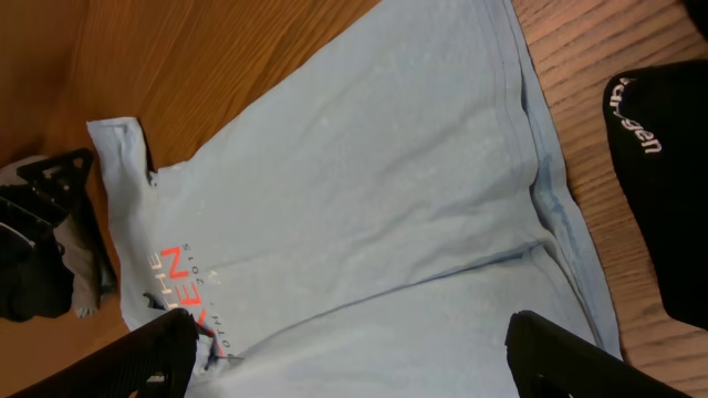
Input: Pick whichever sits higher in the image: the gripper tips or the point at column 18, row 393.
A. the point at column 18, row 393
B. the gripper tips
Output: B
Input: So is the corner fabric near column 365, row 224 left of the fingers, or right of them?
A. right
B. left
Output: A
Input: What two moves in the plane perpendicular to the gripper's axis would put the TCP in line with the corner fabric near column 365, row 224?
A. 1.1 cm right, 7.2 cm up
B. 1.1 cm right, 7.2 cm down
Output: B
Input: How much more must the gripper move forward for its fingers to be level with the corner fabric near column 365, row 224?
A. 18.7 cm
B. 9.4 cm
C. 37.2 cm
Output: A
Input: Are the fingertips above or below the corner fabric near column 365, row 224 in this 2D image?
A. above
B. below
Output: B
